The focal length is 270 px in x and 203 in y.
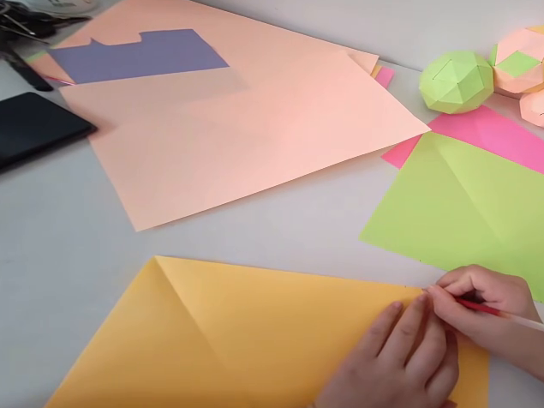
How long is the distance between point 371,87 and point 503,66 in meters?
0.16

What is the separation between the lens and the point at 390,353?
190mm

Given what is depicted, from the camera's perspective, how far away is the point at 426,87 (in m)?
0.28

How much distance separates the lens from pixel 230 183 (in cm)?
29.9

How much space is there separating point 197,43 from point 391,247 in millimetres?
386

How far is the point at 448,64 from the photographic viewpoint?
24.6cm

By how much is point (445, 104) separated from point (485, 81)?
57 millimetres

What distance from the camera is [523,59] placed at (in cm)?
20.7

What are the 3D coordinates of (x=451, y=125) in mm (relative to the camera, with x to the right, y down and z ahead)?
(219, -139, 301)

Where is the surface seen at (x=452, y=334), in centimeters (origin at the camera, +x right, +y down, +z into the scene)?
(14.5, 15.5, 20.7)

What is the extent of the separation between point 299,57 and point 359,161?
0.672ft

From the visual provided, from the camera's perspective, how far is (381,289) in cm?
23.8

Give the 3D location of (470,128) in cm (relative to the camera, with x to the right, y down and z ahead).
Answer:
(24.7, -13.6, 29.5)

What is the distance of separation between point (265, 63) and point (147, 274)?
12.41 inches

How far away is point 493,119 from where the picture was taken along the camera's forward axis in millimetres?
297

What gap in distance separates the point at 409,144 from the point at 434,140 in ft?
0.12

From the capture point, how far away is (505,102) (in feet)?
1.00

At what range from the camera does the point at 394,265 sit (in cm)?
24.6
